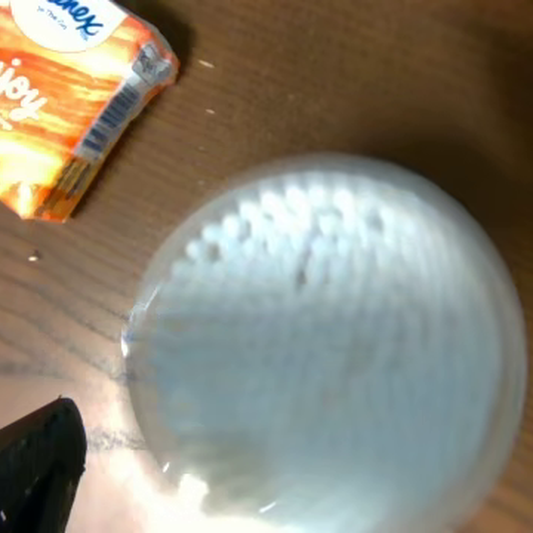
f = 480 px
Q1. Estimate the sideways and vertical offset of the orange printed packet seen at <61, 65> from the gripper's line of sight. Roughly is fine. Don't use digits.
A1. eight centimetres left, seven centimetres up

Q2. What is the forward (approach-axis) distance from the jaw tips to the orange printed packet seen at <61, 65>? Roughly is fine. Don't use digits.
A2. nine centimetres

